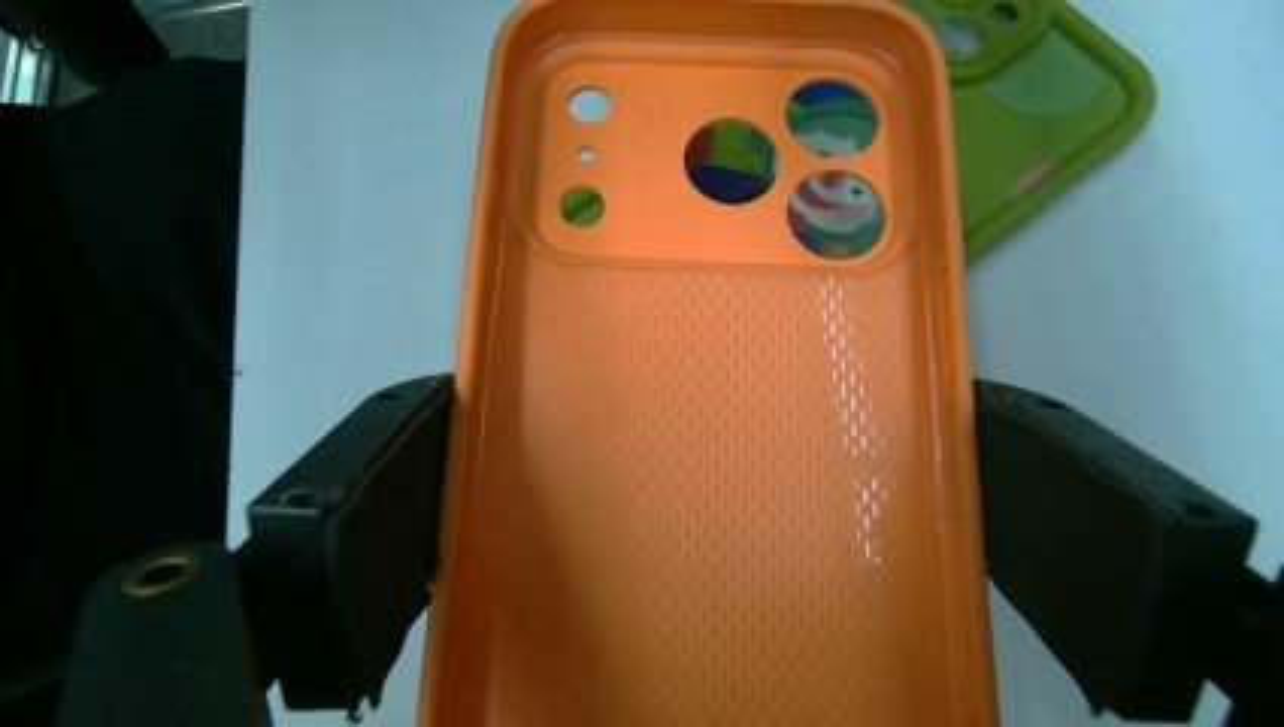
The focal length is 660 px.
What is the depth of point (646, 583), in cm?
8.5
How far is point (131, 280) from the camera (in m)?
0.240
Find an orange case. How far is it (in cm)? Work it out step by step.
Location: (716, 564)
Endpoints: (458, 363), (967, 363)
Size in pixels = 967 - 458 = 509 px
Actual size: about 6.8 cm
Depth = focal length * actual size / size in pixels = 660 * 6.8 / 509 = 8.8 cm
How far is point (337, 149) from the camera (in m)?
0.189
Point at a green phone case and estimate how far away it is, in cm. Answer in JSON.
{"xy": [1055, 89], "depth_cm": 16.3}
